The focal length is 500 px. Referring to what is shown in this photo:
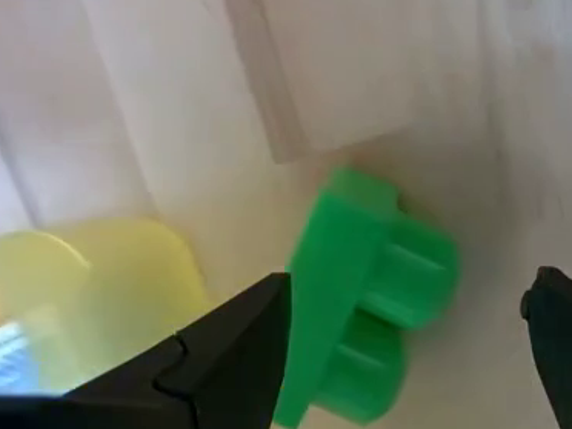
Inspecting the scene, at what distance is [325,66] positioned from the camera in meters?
0.134

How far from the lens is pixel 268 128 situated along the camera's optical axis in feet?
0.474

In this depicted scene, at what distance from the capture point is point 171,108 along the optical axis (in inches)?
6.08

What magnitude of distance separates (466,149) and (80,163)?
121mm

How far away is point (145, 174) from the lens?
16.3 centimetres

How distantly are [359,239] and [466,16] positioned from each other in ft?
0.203

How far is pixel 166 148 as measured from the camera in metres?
0.158

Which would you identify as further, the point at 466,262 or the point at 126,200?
the point at 126,200

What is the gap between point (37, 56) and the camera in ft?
0.550

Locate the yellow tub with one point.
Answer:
(20, 305)

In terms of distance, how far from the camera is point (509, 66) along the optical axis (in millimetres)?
117

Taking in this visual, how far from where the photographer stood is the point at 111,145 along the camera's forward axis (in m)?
0.165

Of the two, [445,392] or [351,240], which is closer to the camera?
[351,240]

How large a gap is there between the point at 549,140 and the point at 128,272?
0.116m

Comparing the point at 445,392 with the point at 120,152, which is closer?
the point at 445,392

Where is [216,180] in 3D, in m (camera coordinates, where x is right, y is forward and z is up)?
(-0.020, 0.154, 0.010)

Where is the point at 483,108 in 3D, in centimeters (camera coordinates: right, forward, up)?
(5.1, 12.1, 2.7)
